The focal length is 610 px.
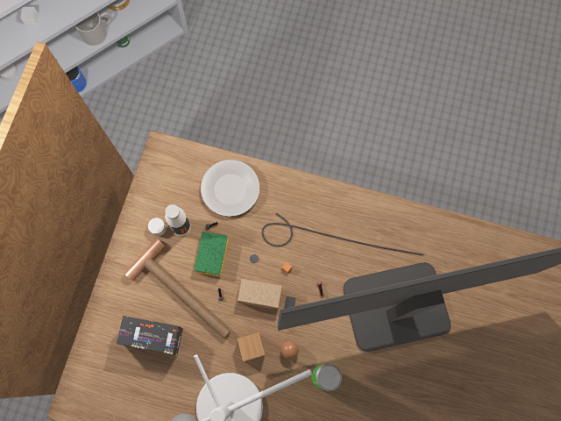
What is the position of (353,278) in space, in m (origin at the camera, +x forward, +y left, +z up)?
(1.424, -0.170, -0.158)

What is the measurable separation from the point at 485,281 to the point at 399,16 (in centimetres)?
143.0

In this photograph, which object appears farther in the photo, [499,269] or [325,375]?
[325,375]

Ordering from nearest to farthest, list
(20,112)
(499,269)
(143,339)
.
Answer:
(499,269), (20,112), (143,339)

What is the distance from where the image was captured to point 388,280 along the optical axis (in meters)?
1.43

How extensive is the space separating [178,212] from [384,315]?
0.52m

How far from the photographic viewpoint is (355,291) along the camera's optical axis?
1416 mm

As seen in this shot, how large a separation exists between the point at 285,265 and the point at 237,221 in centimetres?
15.9

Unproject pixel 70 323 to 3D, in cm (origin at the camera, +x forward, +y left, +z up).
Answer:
(182.5, 63.4, -34.0)

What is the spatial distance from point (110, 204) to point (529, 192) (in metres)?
1.44

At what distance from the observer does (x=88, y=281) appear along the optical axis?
1.89 m

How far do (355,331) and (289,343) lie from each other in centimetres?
15.5

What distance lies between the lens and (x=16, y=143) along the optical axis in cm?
122.1

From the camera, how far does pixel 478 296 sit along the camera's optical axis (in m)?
1.43

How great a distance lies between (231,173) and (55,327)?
0.70m

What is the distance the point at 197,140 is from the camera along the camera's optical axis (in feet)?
7.24

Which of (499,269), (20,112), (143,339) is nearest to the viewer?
(499,269)

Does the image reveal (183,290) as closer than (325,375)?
No

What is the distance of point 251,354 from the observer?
4.383 ft

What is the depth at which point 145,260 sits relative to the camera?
1410mm

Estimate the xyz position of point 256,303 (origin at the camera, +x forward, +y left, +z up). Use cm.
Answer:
(137.0, 5.4, -21.0)

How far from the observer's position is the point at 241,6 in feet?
7.72

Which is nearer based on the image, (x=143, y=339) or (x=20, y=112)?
(x=20, y=112)
